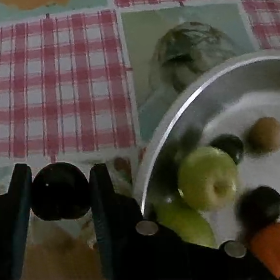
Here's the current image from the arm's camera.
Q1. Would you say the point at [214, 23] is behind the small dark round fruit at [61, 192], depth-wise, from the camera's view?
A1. yes

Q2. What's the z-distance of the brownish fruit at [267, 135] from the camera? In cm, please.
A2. 20.3 centimetres

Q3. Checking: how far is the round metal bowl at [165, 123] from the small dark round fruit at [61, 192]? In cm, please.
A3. 9.1 centimetres

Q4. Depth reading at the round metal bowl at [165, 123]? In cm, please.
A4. 18.8 centimetres

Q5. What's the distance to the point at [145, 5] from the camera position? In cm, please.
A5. 24.6 centimetres

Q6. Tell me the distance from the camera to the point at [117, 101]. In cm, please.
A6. 22.4 centimetres

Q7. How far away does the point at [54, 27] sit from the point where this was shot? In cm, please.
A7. 23.6 centimetres

